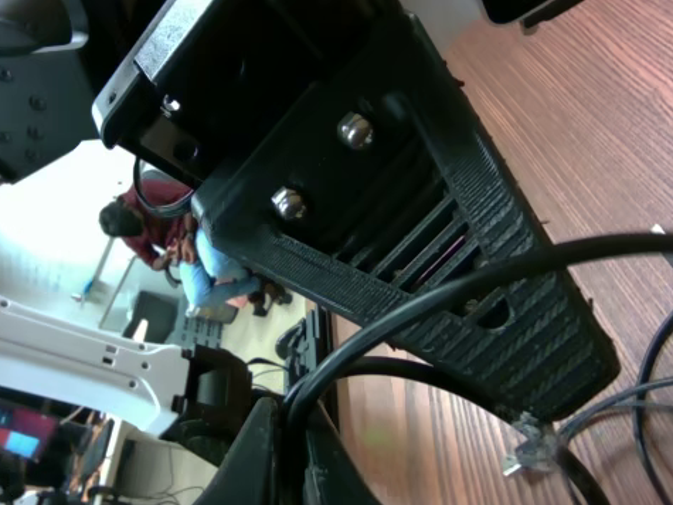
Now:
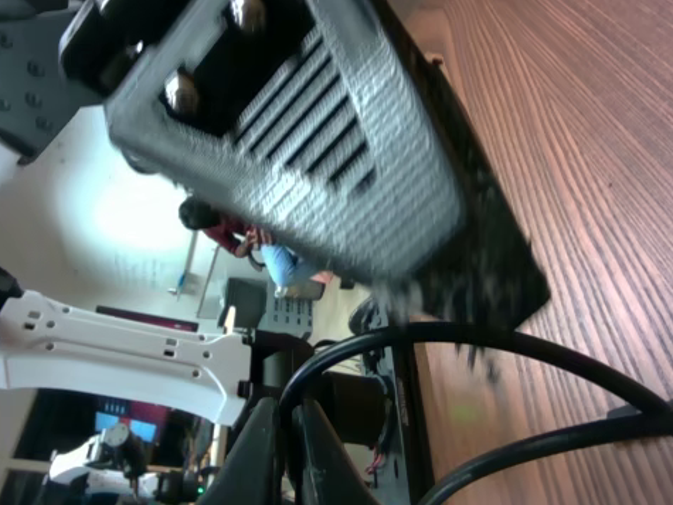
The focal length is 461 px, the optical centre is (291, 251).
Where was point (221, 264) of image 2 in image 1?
[134, 276]
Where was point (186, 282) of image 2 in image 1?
[92, 290]
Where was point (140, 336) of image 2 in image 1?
[80, 340]
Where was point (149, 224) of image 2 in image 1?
[62, 224]
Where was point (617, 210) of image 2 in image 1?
hidden
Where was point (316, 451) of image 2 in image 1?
on the gripper
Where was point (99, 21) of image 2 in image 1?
moved
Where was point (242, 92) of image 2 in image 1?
moved
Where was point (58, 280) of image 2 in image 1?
out of view
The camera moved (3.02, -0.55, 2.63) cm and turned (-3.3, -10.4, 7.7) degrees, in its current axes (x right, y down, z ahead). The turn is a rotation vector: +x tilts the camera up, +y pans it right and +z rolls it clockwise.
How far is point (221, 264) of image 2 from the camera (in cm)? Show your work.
In image 1: (134, 276)
Lens distortion: small
Corrected for the turn = (134, 276) rotated by (3.3, 10.4, -7.7) degrees = (226, 263)
Parallax in x = 226 − 221 = 5 px, too small to triangulate
Depth ≈ 347.3 cm
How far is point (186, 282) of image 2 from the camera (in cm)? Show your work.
In image 1: (92, 290)
Lens distortion: small
Corrected for the turn = (92, 290) rotated by (3.3, 10.4, -7.7) degrees = (190, 281)
Parallax in x = 190 − 186 = 4 px, too small to triangulate
Depth ≈ 355.6 cm
